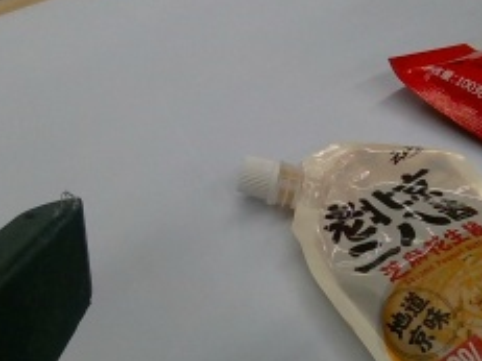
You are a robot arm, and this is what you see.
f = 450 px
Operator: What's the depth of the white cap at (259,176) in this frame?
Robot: 19 cm
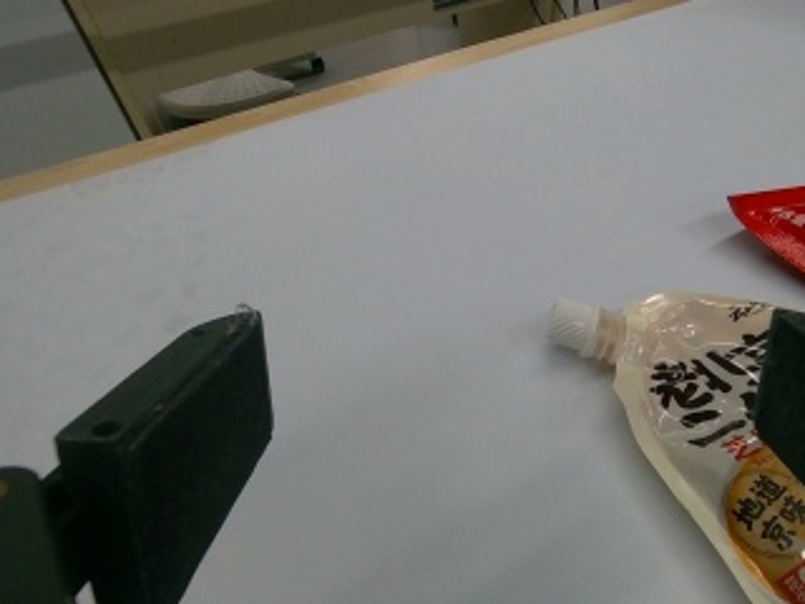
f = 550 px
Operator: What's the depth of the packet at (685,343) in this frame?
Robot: 21 cm
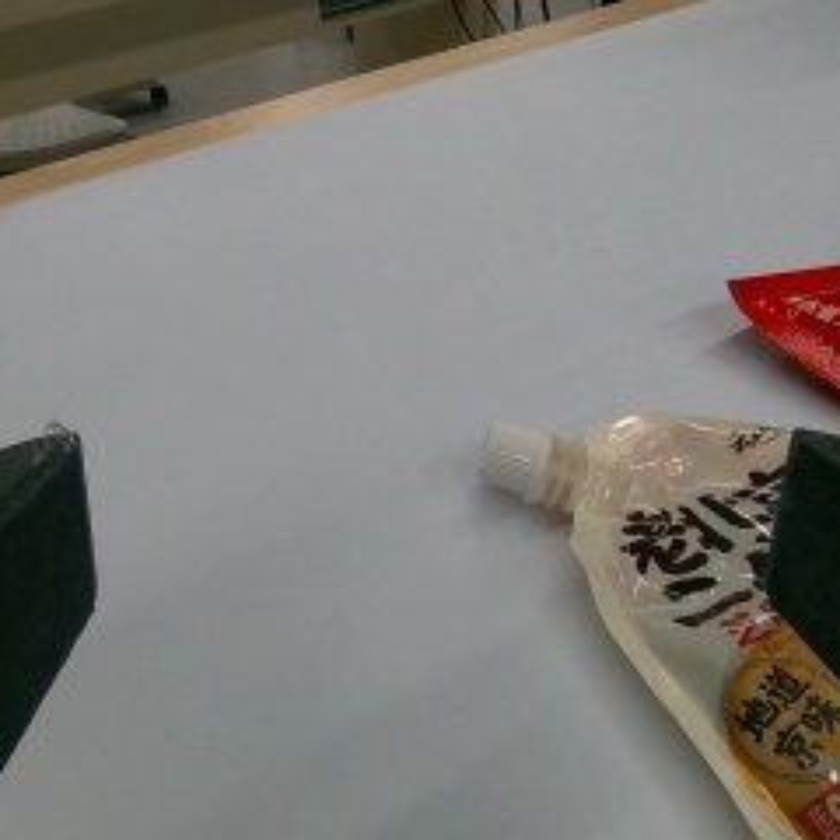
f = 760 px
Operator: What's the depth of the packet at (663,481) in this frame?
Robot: 21 cm
